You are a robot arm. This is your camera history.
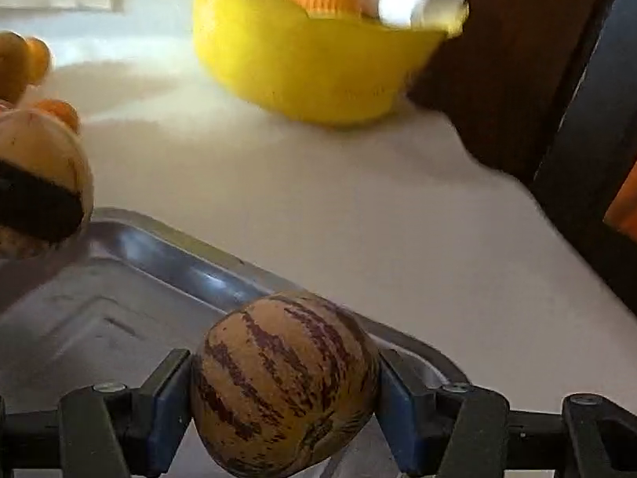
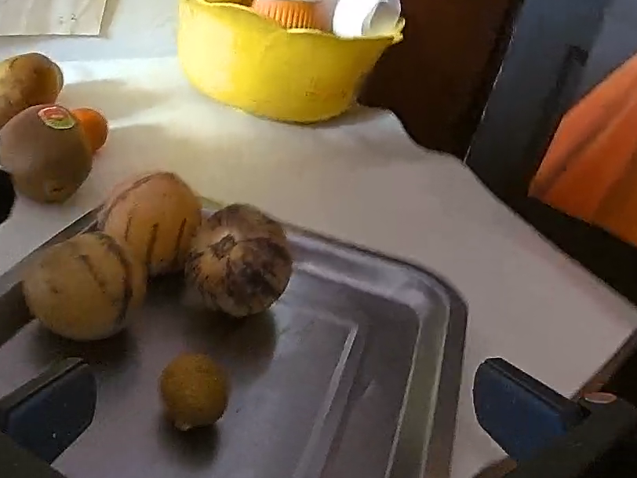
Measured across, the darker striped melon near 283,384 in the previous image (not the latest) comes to 4.4 cm.
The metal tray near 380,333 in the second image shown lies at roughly 28.2 cm from the camera.
